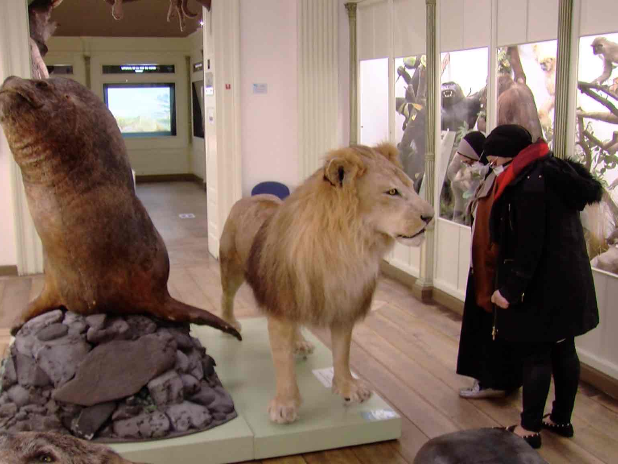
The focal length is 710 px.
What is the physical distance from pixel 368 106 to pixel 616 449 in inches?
164

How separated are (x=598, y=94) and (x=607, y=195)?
1.77 feet

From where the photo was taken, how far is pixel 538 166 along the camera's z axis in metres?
2.97

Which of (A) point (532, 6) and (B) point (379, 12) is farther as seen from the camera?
(B) point (379, 12)

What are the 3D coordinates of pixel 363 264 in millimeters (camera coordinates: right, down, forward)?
(219, 129, 2806)

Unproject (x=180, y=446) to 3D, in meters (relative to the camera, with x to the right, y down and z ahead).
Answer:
(-0.53, 0.87, 2.90)

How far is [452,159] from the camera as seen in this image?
203 inches

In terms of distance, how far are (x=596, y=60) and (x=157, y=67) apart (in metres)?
11.6

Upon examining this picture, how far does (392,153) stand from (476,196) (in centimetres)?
79

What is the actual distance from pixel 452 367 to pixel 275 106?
3.55 metres

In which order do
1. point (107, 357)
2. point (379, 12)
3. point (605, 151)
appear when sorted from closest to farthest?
point (107, 357) → point (605, 151) → point (379, 12)

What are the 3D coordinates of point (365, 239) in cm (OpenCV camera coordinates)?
(22, 3, 278)

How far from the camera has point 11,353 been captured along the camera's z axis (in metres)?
3.20

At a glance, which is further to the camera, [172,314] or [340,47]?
[340,47]

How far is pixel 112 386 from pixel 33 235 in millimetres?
3939

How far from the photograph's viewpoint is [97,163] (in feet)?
9.97

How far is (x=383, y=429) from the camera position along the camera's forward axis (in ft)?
10.4

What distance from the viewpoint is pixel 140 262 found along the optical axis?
3.16 meters

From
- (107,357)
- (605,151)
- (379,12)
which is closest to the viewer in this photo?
(107,357)

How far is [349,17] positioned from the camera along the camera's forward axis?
668cm

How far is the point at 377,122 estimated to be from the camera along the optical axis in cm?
642

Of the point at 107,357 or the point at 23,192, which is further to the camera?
the point at 23,192

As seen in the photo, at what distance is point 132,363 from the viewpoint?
10.1ft
